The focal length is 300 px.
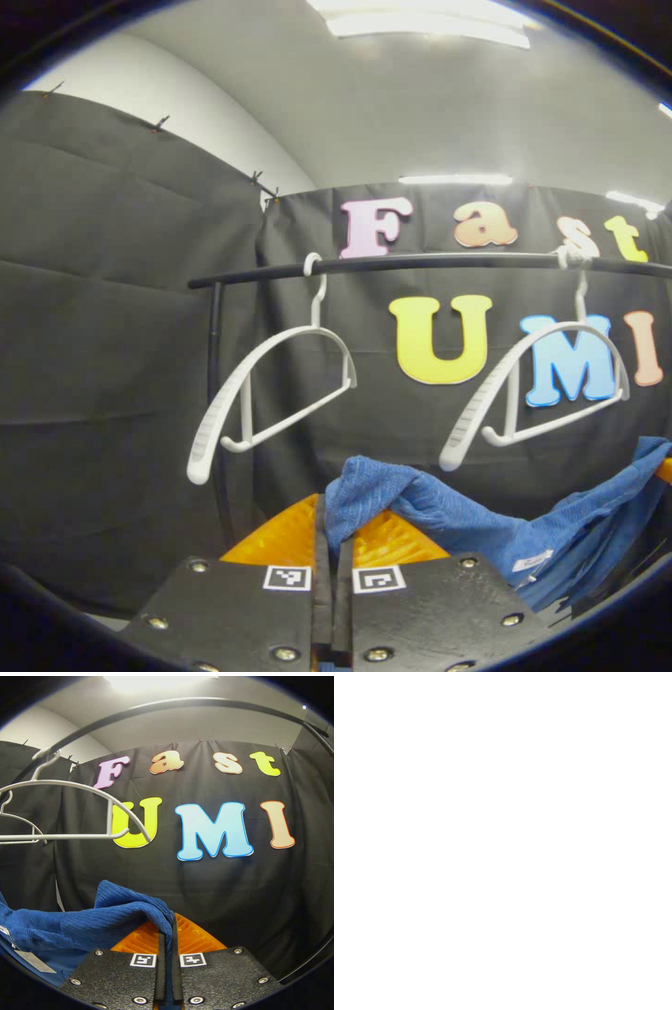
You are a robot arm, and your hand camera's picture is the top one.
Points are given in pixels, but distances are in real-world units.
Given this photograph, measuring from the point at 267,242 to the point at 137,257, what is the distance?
0.55m

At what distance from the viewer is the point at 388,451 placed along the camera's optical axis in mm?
786

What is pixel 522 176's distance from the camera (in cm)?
200.3

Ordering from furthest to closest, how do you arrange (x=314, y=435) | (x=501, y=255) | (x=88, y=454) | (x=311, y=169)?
(x=311, y=169), (x=314, y=435), (x=88, y=454), (x=501, y=255)

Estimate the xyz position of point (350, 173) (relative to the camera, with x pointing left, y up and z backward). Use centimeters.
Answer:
(-14.8, 173.8, -241.9)

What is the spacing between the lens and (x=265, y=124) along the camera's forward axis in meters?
1.67

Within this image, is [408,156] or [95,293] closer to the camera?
[95,293]

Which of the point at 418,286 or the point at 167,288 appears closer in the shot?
the point at 167,288

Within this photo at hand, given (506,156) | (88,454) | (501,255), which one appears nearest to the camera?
(501,255)

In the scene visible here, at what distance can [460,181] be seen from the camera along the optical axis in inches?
39.84

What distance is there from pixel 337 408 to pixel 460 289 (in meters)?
0.58

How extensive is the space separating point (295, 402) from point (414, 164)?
2.50 metres

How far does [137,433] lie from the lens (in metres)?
0.61

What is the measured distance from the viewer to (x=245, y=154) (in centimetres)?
143.5

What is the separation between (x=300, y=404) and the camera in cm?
90.5

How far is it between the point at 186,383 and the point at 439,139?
2516 millimetres

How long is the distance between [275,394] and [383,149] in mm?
2337

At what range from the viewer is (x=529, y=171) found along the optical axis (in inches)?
74.43

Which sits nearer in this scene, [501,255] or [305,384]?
[501,255]

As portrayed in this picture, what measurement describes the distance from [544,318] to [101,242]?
1298 millimetres

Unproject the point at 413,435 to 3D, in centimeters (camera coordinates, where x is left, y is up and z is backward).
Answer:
(-22.0, -31.9, -78.4)

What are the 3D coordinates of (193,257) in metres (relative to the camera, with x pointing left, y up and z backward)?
(0.455, 0.287, -0.853)

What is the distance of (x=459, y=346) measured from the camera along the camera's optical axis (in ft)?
2.79
